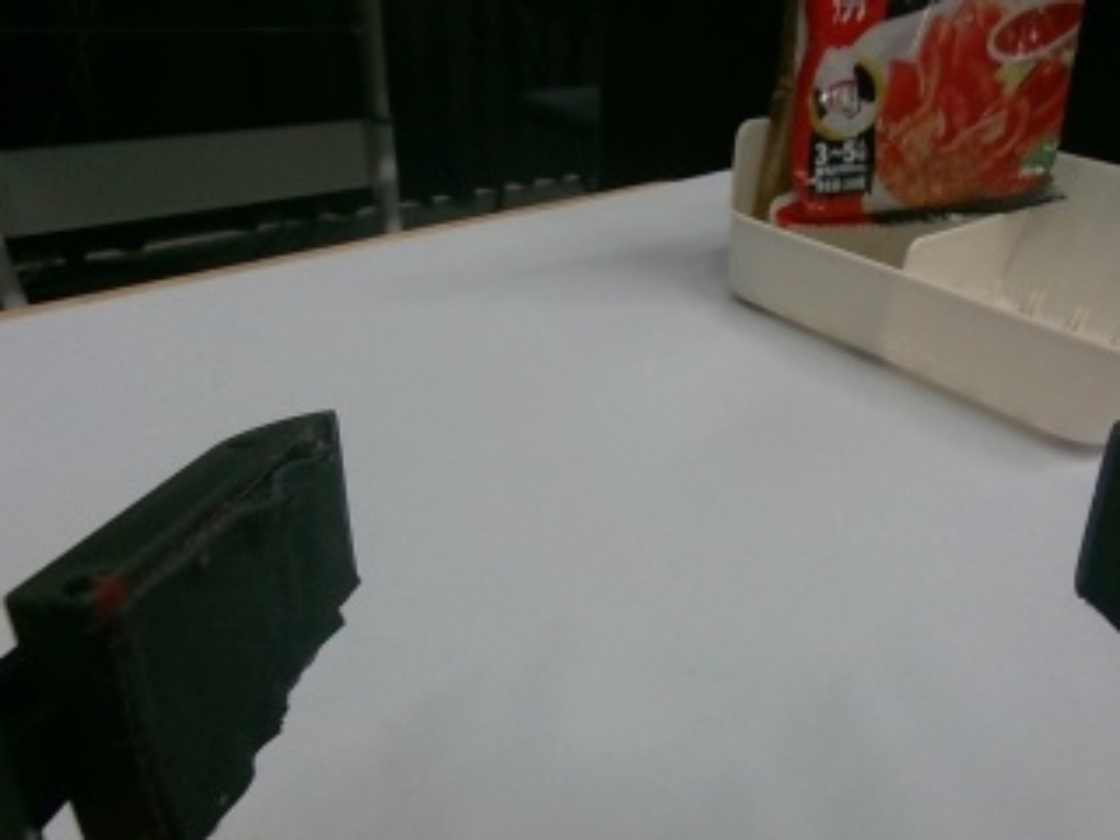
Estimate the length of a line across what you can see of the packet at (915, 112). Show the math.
Real size: about 13.7 cm
Endpoints: (789, 112), (1062, 112)
Apparent size = 1062 - 789 = 273 px
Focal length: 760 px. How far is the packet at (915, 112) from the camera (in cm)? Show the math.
Depth = focal length * real size / apparent size = 760 * 13.7 / 273 = 38.1 cm
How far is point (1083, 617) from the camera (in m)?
0.24
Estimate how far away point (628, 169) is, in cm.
153.3
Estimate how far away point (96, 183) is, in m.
1.42
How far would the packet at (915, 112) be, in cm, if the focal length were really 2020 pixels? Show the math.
Depth = focal length * real size / apparent size = 2020 * 13.7 / 273 = 101.4 cm
